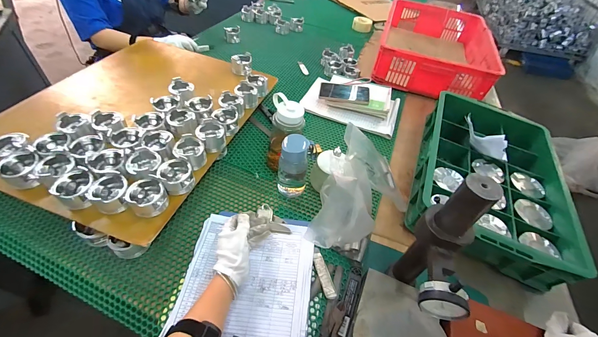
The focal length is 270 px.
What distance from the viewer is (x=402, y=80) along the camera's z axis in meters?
1.01

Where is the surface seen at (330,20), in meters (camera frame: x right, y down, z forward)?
(0.185, -0.862, 1.545)

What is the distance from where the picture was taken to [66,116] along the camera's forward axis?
1.970 feet

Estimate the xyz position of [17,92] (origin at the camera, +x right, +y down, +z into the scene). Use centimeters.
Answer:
(-112.0, -30.2, 105.8)

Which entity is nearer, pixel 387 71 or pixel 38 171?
pixel 38 171

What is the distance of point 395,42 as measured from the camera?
147.7 cm

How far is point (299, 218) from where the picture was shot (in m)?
0.61

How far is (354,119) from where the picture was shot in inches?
34.47

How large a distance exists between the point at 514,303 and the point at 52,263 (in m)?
0.92

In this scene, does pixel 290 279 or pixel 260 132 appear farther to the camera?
pixel 260 132

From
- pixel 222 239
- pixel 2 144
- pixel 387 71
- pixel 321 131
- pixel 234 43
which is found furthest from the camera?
pixel 234 43

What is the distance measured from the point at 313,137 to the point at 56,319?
1.40 metres

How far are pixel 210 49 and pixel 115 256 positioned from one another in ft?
2.82

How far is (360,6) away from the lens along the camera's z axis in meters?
1.77

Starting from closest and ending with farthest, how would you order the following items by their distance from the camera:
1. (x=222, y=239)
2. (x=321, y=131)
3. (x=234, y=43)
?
(x=222, y=239)
(x=321, y=131)
(x=234, y=43)

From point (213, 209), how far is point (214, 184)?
0.07 m

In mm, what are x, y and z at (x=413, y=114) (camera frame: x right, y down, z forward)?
(402, -190, 935)

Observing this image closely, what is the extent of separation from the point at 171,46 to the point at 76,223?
2.294ft

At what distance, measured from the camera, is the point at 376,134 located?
839 millimetres

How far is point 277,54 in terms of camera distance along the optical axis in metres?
1.14

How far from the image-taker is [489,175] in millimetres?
700

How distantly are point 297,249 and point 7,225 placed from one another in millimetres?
577
